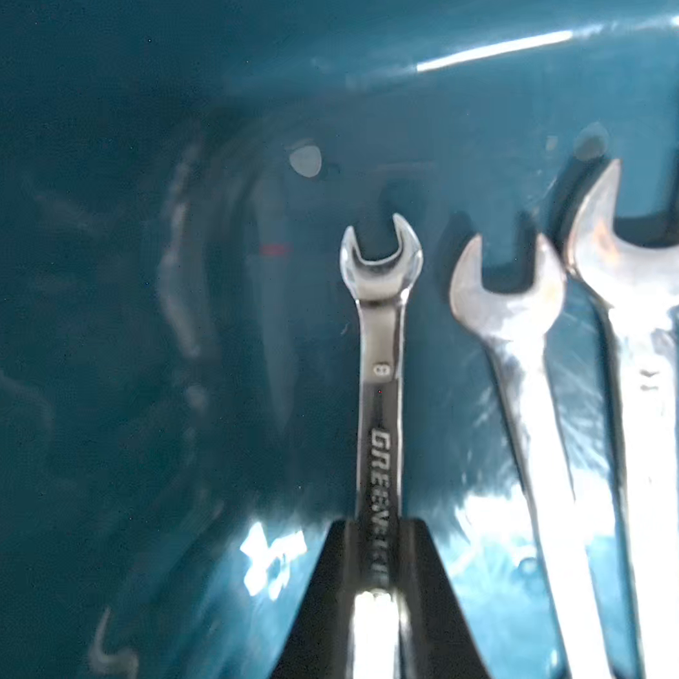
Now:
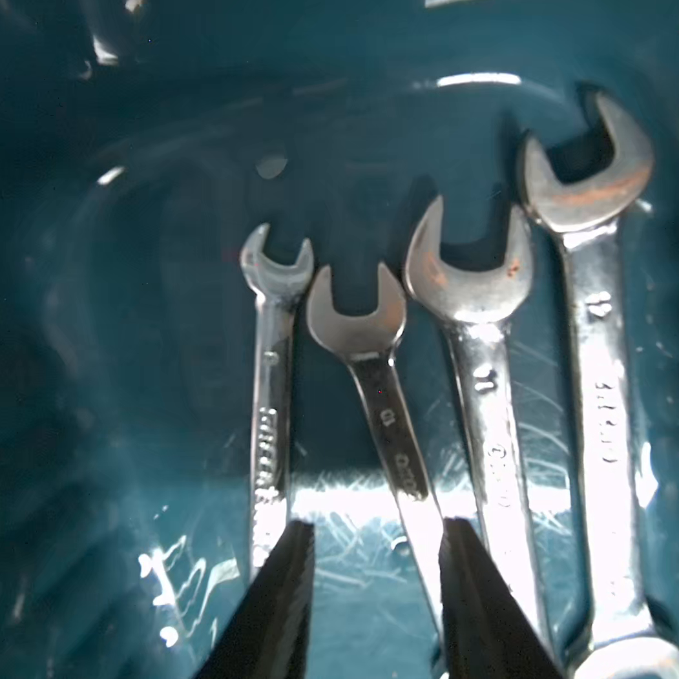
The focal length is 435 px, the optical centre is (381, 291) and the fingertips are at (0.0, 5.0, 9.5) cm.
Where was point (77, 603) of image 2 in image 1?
[184, 600]
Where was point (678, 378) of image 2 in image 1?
out of view
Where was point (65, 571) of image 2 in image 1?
[174, 565]
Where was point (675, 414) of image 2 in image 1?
out of view
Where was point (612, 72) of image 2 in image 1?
out of view
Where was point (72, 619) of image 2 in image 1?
[179, 618]
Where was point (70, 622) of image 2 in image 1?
[178, 621]
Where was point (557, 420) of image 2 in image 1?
out of view
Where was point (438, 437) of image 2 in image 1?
[578, 442]
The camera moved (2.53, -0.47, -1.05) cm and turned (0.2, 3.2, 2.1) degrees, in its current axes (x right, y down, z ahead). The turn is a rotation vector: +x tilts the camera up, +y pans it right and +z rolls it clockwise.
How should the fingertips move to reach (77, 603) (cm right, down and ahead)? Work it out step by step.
Same point in image 1: (184, 600)
Lens distortion: small
Without the rotation = (184, 600) rotated by (-0.2, -3.2, -2.1) degrees = (165, 618)
Parallax in x = 165 - 77 = 88 px
Pixels from centre = 165 - 381 = -216 px
Depth = (focal length × move right - pixels from centre × move ahead) / parallax = (435 × 2.53 - (-216) × (-1.05)) / 88 = (1100.55 - 226.8) / 88 = 873.75 / 88 = 9.9 cm
Right of the camera ≈ -7.0 cm
Down from the camera ≈ 6.7 cm
From the fingertips = (right, down, depth) - fingertips = (-7.0, 6.7, 9.9) - (0.0, 5.0, 9.5) = (-7.0, 1.7, 0.4) cm
Between the fingers? no
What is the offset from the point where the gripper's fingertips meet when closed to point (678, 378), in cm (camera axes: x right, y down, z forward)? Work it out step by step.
Same point in image 1: out of view, so can't triangulate
Estimated depth ≈ 10.1 cm
Right of the camera = (x - centre x) × depth / focal length = (678 - 381) × 10.1 / 435 = 6.9 cm
Down from the camera = (y - centre y) × depth / focal length = (378 - 291) × 10.1 / 435 = 2.0 cm
From the fingertips = (right, down, depth) - fingertips = (6.9, 2.0, 10.1) - (0.0, 5.0, 9.5) = (6.9, -3.0, 0.6) cm
Between the fingers? no
